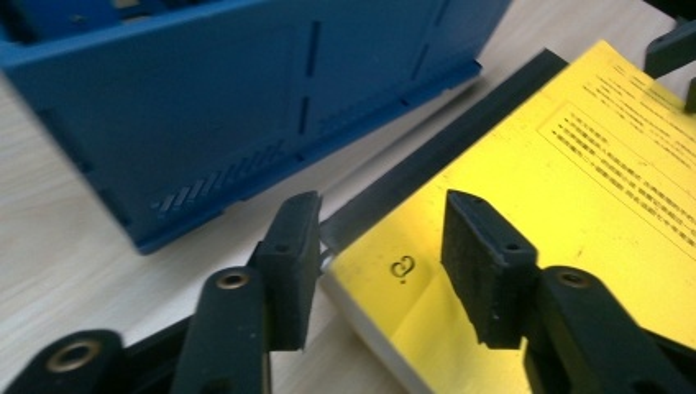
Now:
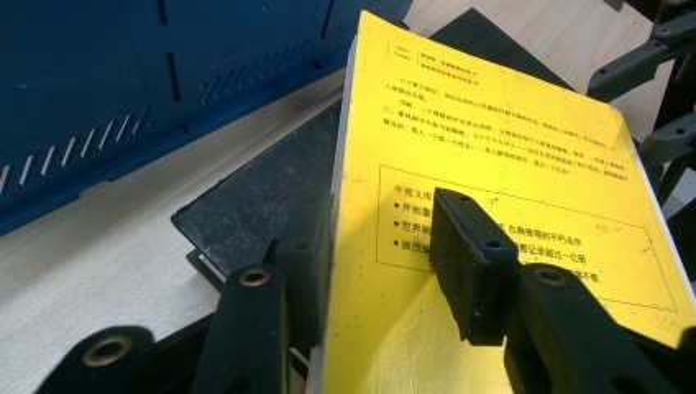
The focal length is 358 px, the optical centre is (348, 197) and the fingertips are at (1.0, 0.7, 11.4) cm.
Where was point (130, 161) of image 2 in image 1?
[258, 185]
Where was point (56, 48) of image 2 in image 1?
[238, 98]
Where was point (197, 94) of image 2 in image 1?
[316, 128]
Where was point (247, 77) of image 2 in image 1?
[351, 114]
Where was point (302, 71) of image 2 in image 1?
[392, 107]
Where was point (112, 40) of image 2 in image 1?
[273, 89]
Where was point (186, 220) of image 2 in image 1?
[326, 231]
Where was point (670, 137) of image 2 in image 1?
out of view
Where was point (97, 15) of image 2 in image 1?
[269, 72]
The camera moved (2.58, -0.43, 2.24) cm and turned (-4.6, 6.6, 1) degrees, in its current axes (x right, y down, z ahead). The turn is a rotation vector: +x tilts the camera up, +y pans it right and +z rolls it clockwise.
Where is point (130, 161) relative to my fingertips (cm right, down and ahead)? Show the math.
Same point in image 1: (258, 185)
Lens distortion: small
With the camera's turn undone = (258, 185) rotated by (4.6, -6.6, -1) degrees = (211, 157)
Disparity in x = 211 − 130 = 81 px
Pixels from centre = 211 − 348 = -137 px
Depth = (focal length × move right − pixels from centre × move ahead) ÷ disparity = (358 × 2.58 − (-137) × 2.24) ÷ 81 = (923.64 − (-306.88)) ÷ 81 = 1230.52 ÷ 81 = 15.2 cm
Right of the camera = (x − centre x) × depth ÷ focal length = (130 − 348) × 15.2 ÷ 358 = -9.3 cm
Down from the camera = (y − centre y) × depth ÷ focal length = (161 − 197) × 15.2 ÷ 358 = -1.5 cm
From the fingertips = (right, down, depth) − fingertips = (-9.3, -1.5, 15.2) − (1.0, 0.7, 11.4) = (-10.3, -2.2, 3.8) cm
Would the fingertips close on that exact spot? no
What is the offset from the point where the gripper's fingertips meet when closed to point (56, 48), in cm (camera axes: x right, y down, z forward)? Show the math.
Same point in image 1: (238, 98)
Lens distortion: small
With the camera's turn undone = (238, 98) rotated by (4.6, -6.6, -1) degrees = (185, 63)
Disparity in x = 185 − 56 = 129 px
Pixels from centre = 185 − 348 = -163 px
Depth = (focal length × move right − pixels from centre × move ahead) ÷ disparity = (358 × 2.58 − (-163) × 2.24) ÷ 129 = (923.64 − (-365.12)) ÷ 129 = 1288.76 ÷ 129 = 10.0 cm
Right of the camera = (x − centre x) × depth ÷ focal length = (56 − 348) × 10.0 ÷ 358 = -8.2 cm
Down from the camera = (y − centre y) × depth ÷ focal length = (48 − 197) × 10.0 ÷ 358 = -4.2 cm
From the fingertips = (right, down, depth) − fingertips = (-8.2, -4.2, 10.0) − (1.0, 0.7, 11.4) = (-9.2, -4.9, -1.4) cm
Would the fingertips close on that exact spot? no
